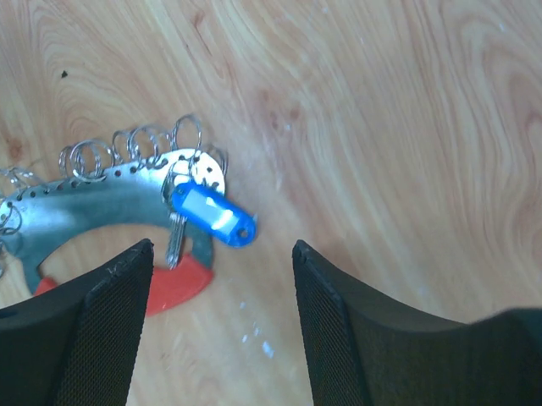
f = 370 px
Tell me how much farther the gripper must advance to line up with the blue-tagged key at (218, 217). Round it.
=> approx. 0.03 metres
